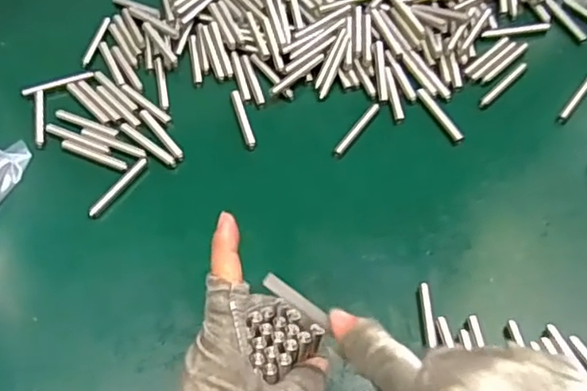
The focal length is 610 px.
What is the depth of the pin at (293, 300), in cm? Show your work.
Endpoints: (264, 277), (329, 324)
Actual span ≈ 4.1 cm
Apparent span = sqrt((329 - 264)^2 + (324 - 277)^2) = 80 px
Distance = focal length * actual span / apparent span = 610 * 4.1 / 80 = 31.3 cm
